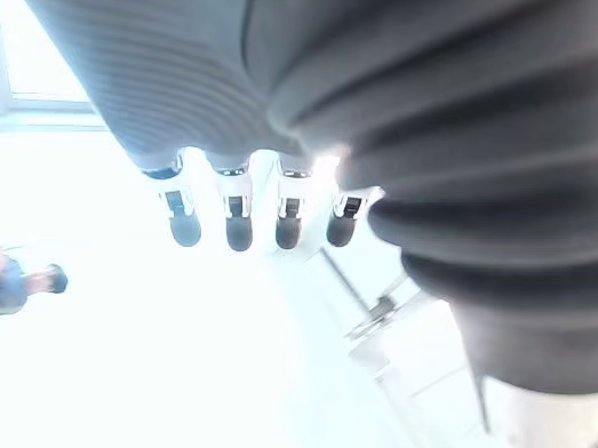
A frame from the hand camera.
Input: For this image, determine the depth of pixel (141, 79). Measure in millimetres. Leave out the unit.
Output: 76
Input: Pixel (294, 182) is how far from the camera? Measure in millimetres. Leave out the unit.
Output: 153
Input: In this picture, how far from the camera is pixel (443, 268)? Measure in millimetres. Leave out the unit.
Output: 75
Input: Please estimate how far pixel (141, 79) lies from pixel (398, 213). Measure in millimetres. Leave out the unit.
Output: 62
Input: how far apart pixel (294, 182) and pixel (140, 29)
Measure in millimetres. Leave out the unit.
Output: 93
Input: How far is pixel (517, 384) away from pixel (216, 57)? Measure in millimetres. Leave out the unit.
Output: 91
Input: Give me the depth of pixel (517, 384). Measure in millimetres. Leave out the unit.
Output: 73
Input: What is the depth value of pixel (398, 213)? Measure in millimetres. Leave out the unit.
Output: 73
